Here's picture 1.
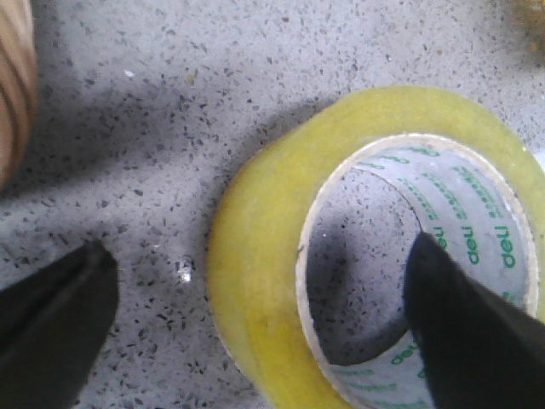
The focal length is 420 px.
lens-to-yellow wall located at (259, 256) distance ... 0.101 m.
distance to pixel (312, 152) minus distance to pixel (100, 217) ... -0.026 m.
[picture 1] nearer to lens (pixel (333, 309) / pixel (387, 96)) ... Pixel (387, 96).
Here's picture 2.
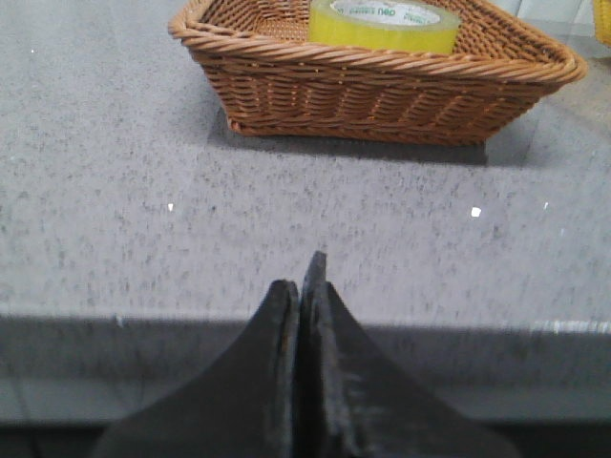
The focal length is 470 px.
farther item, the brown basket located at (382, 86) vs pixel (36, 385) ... The brown basket located at (382, 86).
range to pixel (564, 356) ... 0.192 m.
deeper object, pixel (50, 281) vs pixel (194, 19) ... Pixel (194, 19).
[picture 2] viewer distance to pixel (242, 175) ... 0.264 m.
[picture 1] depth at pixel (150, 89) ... 0.145 m.
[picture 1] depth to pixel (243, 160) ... 0.152 m.
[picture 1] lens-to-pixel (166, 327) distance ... 0.138 m.
